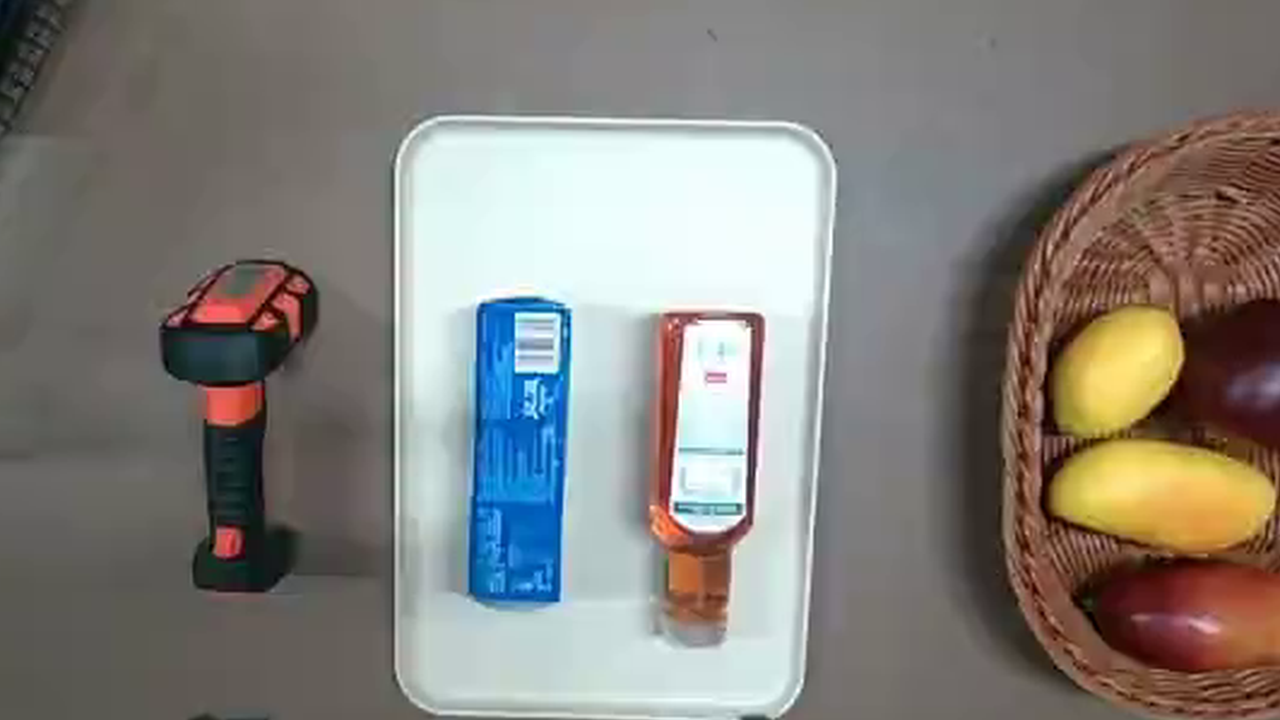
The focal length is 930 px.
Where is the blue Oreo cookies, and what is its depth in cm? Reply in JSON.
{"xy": [523, 449], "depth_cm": 53.5}
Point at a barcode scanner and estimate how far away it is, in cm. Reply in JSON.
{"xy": [239, 427], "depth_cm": 52.3}
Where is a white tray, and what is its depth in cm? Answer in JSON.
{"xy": [609, 670], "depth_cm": 61.1}
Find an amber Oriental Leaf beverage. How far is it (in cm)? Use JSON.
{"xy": [706, 463], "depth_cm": 52.9}
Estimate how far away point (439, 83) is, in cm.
56.1
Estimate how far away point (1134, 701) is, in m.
0.536
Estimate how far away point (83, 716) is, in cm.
62.8
